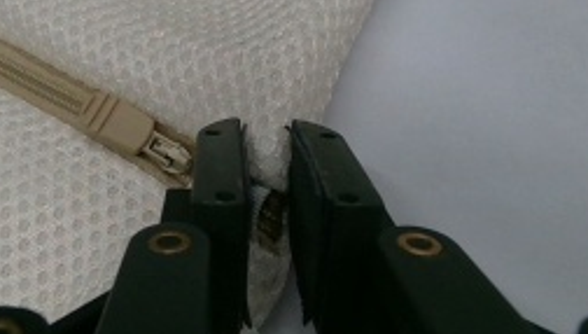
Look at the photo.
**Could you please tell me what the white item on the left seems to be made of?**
Mesh fabric

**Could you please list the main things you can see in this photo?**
Gripper jaws, white mesh fabric, beige zipper, pale surface

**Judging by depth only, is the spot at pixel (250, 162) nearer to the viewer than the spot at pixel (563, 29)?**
yes

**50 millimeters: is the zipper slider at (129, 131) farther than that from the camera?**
yes

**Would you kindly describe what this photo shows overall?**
Two dark gripper jaws reach into the view from the bottom, with a bit of white fabric visible between them. A white textured mesh item with a beige zipper lies to the left, and a plain pale surface fills the right side.

